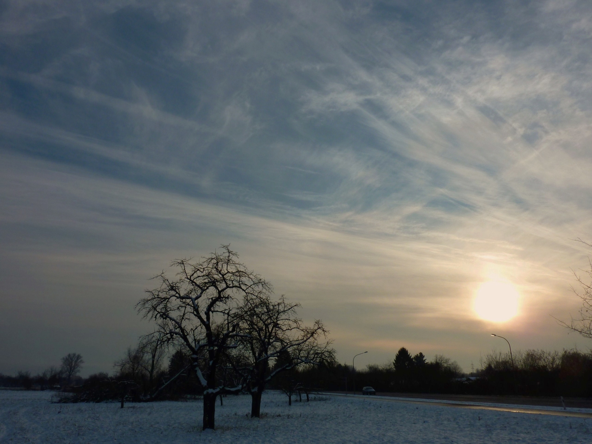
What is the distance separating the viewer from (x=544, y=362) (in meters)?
78.5

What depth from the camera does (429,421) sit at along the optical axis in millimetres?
29266

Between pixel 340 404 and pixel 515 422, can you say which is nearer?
pixel 515 422

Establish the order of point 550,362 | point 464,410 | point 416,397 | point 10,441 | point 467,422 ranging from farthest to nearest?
point 550,362 → point 416,397 → point 464,410 → point 467,422 → point 10,441

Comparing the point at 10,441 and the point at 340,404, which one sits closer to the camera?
the point at 10,441

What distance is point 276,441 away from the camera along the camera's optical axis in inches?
848

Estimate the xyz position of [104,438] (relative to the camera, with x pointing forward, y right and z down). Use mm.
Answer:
(22750, -11247, 12695)

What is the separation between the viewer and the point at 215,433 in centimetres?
2438

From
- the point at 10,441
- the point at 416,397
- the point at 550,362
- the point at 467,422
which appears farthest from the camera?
the point at 550,362

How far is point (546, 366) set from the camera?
6131 centimetres

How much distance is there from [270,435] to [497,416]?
1695cm

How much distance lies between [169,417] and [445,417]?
25.1m

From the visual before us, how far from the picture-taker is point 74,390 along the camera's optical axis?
253 ft

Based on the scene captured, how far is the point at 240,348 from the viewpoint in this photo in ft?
112

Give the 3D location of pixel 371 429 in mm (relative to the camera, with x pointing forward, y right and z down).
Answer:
(25797, 5057, 13844)

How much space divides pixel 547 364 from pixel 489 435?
2582 inches

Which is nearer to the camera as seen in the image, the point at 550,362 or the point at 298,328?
the point at 298,328

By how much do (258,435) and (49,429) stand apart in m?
15.8

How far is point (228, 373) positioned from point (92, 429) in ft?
50.2

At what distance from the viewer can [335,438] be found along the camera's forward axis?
22.7m

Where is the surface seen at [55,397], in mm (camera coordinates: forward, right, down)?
(77375, -47944, 35062)

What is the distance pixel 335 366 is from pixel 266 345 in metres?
14.1

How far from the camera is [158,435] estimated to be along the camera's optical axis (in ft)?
79.4
